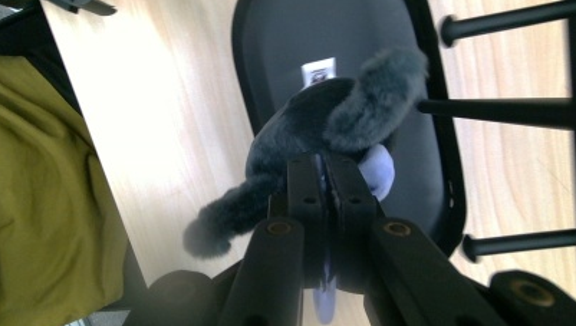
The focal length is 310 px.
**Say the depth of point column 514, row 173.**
Around 27.0 centimetres.

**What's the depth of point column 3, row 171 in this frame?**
Its depth is about 33.4 centimetres.

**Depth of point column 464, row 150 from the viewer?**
Approximately 27.0 centimetres.

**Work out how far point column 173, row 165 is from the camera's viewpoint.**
Its depth is about 30.3 centimetres.

